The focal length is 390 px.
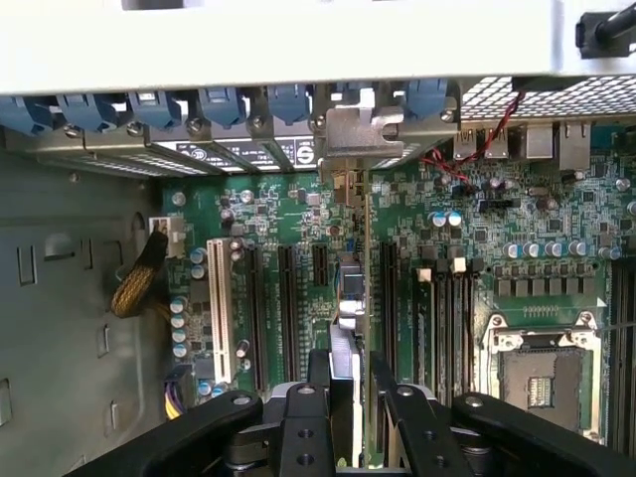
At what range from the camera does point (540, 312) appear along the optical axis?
241 millimetres

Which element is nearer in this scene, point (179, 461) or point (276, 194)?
point (179, 461)

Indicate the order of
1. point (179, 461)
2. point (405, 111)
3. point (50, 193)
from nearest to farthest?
point (179, 461)
point (405, 111)
point (50, 193)

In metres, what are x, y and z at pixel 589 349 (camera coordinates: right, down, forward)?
(0.171, 0.067, 0.242)

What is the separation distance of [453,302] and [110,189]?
202 millimetres

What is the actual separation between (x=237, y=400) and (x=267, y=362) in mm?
147

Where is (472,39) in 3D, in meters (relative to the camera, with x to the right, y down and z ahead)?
(0.034, -0.044, 0.084)

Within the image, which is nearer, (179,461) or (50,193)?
(179,461)

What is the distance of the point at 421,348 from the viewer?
243 millimetres

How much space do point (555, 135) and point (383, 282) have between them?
4.86 inches

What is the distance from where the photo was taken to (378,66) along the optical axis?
8.4cm

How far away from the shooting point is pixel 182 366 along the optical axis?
0.792 ft

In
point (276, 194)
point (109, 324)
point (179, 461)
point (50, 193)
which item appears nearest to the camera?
point (179, 461)

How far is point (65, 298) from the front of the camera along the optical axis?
0.158 m

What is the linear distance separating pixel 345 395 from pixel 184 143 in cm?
9.8

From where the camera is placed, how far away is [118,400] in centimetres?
19.4

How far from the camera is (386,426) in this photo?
10.4 centimetres

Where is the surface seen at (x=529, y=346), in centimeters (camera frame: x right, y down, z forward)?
(13.2, 6.4, 24.1)

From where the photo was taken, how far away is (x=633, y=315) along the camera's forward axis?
0.774 ft

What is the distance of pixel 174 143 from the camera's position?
0.132 meters

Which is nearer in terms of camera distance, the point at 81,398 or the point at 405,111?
the point at 405,111

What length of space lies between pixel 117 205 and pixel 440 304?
0.192 m

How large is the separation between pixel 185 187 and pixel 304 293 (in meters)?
0.097
